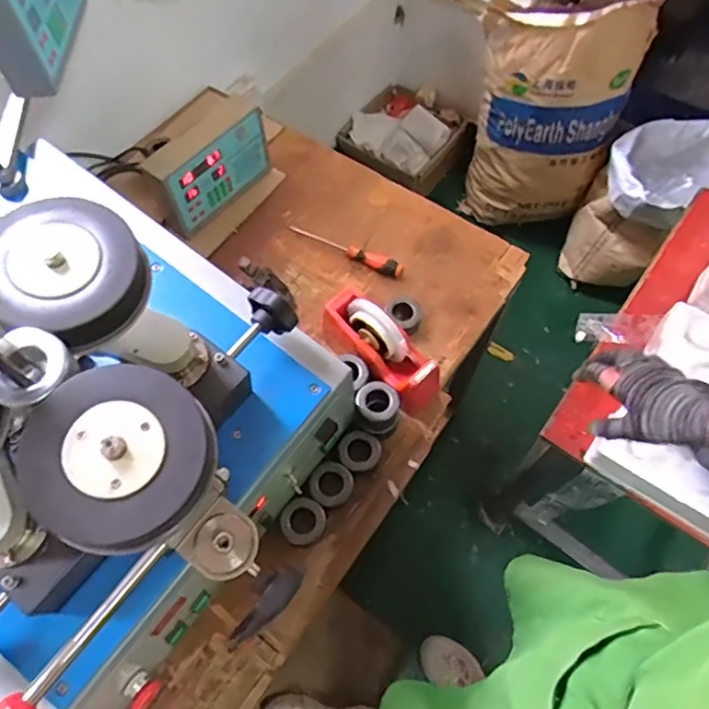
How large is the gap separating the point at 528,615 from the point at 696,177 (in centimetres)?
126.4

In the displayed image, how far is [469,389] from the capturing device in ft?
4.99

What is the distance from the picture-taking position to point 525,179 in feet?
5.21

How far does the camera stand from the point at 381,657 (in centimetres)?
125.9

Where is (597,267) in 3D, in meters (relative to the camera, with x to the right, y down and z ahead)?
(0.688, -0.248, 1.634)

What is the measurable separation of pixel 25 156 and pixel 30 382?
1.589 feet

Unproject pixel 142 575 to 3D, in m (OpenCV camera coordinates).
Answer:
(-0.222, 0.230, 0.595)

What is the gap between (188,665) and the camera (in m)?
0.72

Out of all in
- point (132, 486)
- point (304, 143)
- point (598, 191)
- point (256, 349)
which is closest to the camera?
point (132, 486)

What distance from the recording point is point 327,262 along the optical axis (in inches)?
39.20

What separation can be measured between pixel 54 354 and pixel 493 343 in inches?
53.01

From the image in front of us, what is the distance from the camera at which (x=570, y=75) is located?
138.4 centimetres

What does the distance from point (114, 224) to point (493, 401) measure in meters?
1.21

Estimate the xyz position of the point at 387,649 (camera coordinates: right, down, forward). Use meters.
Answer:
(0.071, 0.647, 1.269)

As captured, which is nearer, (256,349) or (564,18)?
(256,349)

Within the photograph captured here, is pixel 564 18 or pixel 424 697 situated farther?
pixel 564 18

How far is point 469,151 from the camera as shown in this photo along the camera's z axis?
5.813ft

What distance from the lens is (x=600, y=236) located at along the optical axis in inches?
61.94

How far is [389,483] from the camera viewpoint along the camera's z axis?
0.82m

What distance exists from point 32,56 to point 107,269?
0.43m

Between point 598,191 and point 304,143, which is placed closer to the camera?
point 304,143

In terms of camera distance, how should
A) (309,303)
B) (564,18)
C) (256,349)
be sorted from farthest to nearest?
(564,18) > (309,303) > (256,349)

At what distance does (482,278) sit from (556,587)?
501 mm
